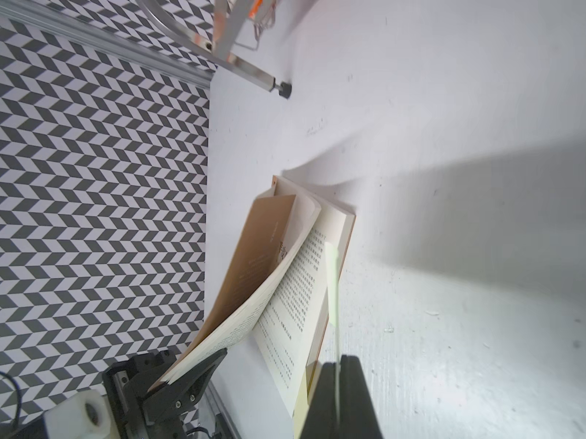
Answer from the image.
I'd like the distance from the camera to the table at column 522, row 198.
Close to 10.4 centimeters.
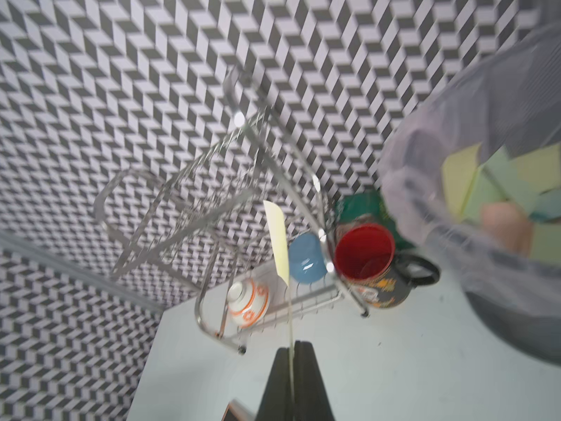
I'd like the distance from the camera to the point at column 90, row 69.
Close to 37.1 centimeters.
